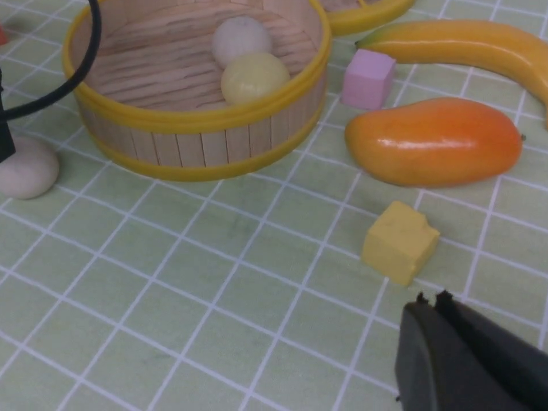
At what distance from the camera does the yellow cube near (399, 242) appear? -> It's 330 mm away.
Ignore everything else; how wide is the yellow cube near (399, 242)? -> 41 mm, roughly.
